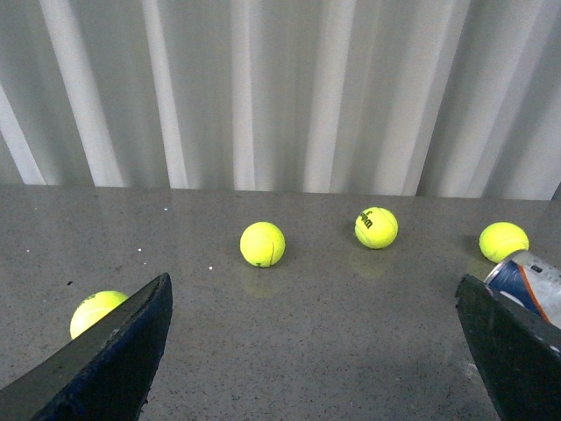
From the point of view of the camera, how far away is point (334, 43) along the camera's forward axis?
1.938 feet

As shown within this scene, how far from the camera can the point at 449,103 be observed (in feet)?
2.229

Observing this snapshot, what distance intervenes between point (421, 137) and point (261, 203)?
0.336 meters

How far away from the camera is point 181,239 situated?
579 mm

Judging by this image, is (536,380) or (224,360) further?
(224,360)

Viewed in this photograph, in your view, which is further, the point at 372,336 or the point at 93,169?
the point at 93,169

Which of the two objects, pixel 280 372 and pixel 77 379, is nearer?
pixel 77 379

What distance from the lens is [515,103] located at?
65.1 centimetres

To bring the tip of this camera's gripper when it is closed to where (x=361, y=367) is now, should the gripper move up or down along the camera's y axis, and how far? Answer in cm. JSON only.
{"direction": "down", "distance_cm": 14.9}

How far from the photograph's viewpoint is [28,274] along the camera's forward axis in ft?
1.602

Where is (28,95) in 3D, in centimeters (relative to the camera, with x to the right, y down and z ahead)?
(-45.8, -21.9, 63.0)

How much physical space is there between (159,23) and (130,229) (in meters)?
0.340

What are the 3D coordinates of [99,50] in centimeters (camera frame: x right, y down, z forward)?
(-30.8, -28.1, 59.0)

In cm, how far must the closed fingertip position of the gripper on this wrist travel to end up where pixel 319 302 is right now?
38.7

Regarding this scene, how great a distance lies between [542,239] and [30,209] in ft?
3.101

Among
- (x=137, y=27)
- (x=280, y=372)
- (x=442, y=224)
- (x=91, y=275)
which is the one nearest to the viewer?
(x=280, y=372)

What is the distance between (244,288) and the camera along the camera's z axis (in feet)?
1.602

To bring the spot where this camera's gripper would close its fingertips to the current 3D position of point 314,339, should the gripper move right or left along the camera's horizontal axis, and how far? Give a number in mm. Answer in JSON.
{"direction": "right", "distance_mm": 32}

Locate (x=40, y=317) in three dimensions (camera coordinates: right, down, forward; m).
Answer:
(-0.294, 0.126, 0.425)

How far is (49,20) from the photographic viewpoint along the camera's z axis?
554 millimetres

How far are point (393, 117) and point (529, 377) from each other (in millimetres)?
661

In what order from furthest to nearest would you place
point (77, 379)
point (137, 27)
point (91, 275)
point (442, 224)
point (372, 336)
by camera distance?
point (442, 224) > point (137, 27) > point (91, 275) > point (372, 336) > point (77, 379)

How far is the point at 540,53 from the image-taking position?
609mm

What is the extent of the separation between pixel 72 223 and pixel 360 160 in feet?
1.834

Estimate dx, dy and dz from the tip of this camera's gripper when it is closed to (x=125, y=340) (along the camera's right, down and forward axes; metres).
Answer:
(-0.042, 0.006, -0.027)

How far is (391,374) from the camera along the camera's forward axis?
0.386m

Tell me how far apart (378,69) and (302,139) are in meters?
0.186
